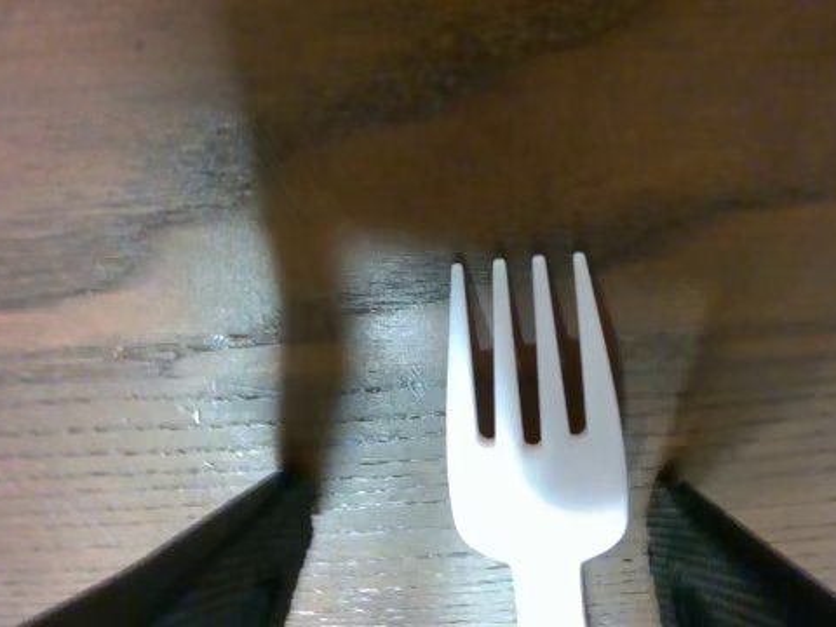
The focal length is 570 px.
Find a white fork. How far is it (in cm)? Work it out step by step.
Location: (537, 493)
Opposite edges: (447, 450), (621, 436)
Span in the image = √((621 - 447)² + (450 - 436)²) = 175 px
Real span ≈ 2.6 cm
Depth = focal length · real span / span in the image = 570 · 2.6 / 175 = 8.5 cm
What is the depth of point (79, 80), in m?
0.06
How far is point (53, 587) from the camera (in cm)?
11.1
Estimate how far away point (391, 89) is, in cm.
6.1
